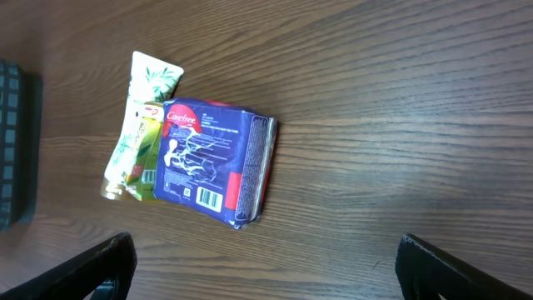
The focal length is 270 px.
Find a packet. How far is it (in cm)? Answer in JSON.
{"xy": [130, 170], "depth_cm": 33.8}
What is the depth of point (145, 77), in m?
0.381
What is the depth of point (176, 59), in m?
0.399
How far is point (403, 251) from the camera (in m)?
0.091
